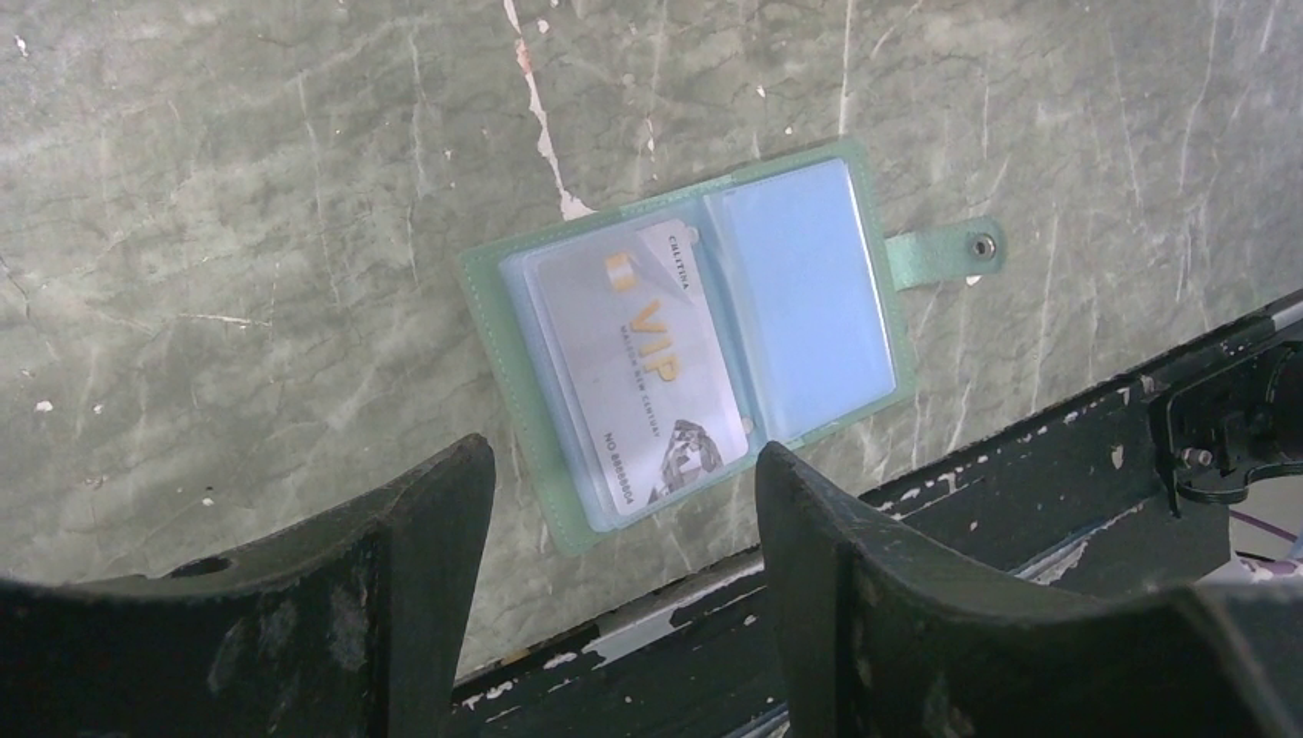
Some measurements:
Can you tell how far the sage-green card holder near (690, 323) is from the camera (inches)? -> 8.8in
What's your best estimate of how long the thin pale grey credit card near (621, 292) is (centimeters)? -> 8.5cm
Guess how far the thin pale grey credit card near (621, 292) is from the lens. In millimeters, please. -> 211mm
